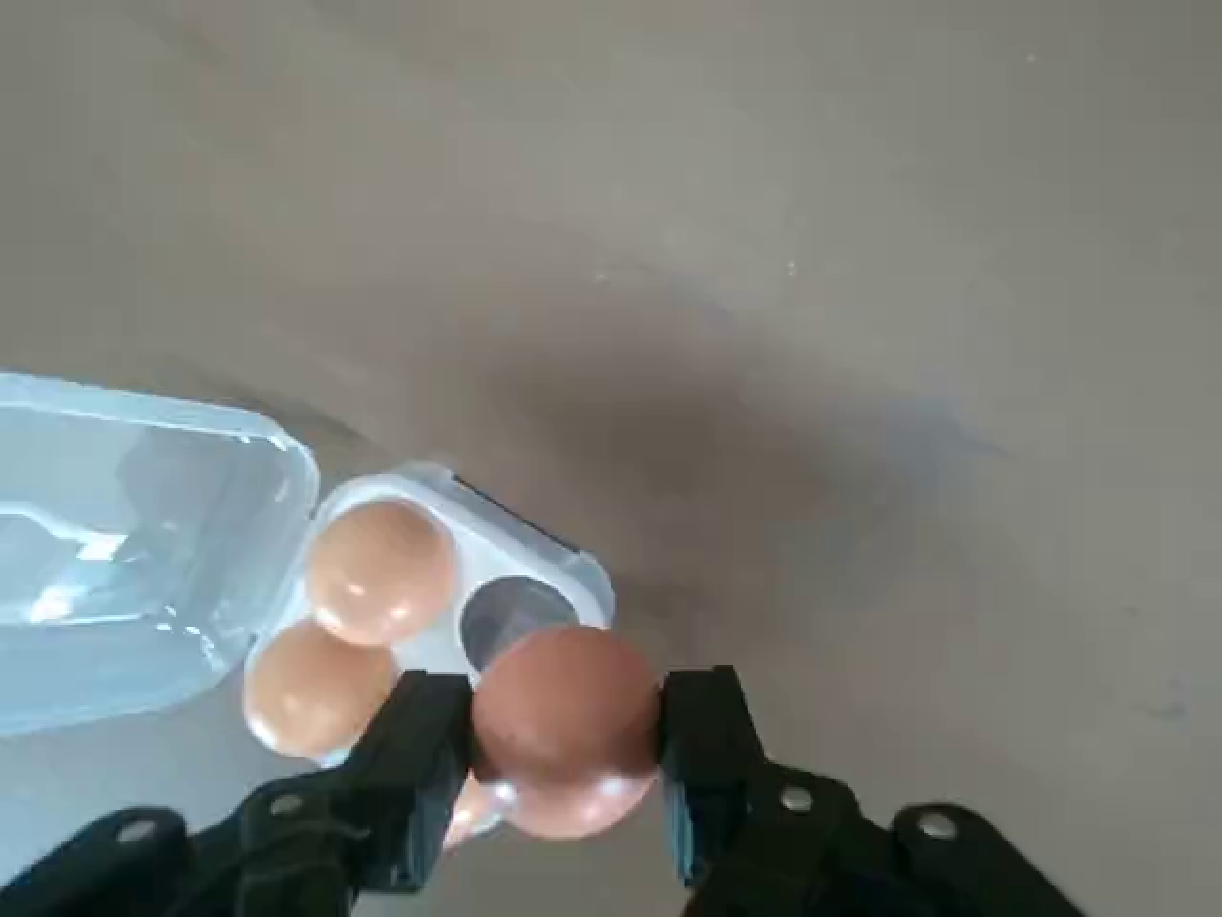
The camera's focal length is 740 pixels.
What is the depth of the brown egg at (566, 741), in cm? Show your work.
True size ≈ 3.6 cm
Opposite edges: (566, 627), (566, 837)
Apparent size = 837 - 627 = 210 px
Distance = focal length × true size / apparent size = 740 × 3.6 / 210 = 12.7 cm
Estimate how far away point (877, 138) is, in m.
0.220
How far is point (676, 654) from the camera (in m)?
0.262
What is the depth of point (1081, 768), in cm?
25.2
